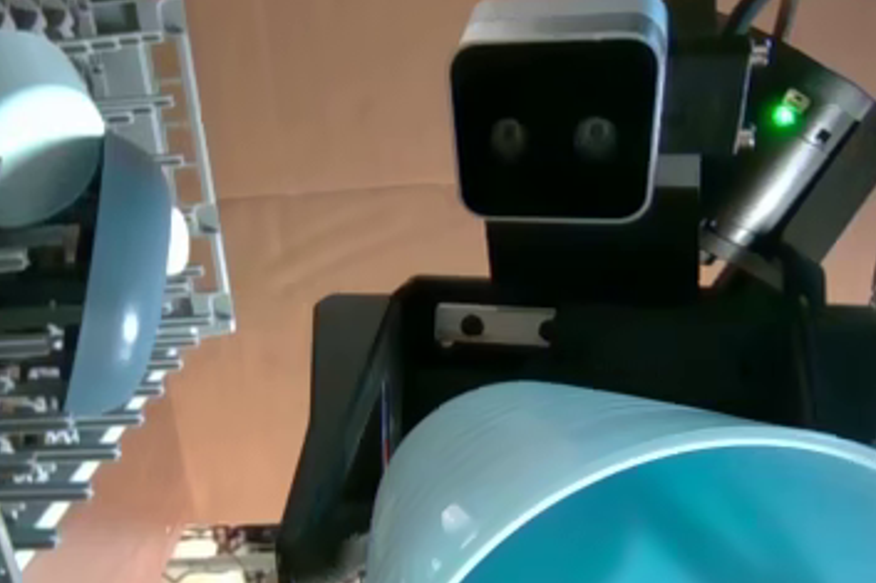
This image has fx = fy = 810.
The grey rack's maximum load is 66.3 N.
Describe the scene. A light blue, rounded dish with a teal inside fills the lower right, in front of black robotic hardware with a camera-like device that has two round lenses. On the left, bluish dishes sit in a grey rack with prongs. A plain tan surface is behind everything.
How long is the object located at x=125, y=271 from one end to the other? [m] 0.170
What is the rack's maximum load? 66.3 N
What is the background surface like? It is a plain tan or orange-brown surface with faint creases.
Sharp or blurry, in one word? Blurry
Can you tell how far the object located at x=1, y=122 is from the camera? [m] 0.446
